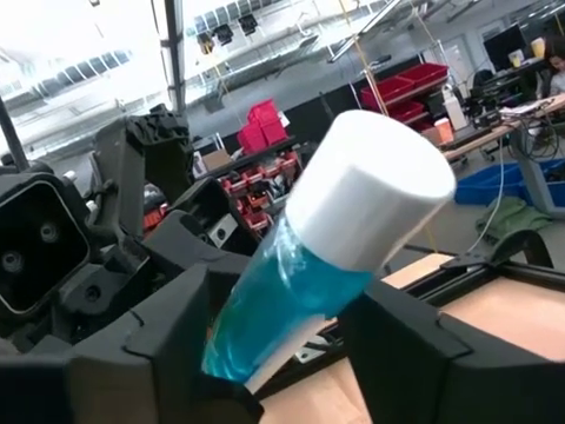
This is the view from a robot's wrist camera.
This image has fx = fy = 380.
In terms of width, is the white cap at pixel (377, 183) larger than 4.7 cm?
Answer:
no
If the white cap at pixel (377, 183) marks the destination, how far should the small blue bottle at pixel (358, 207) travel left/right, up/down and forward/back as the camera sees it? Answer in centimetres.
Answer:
right by 0.2 cm, then up by 0.4 cm, then back by 0.3 cm
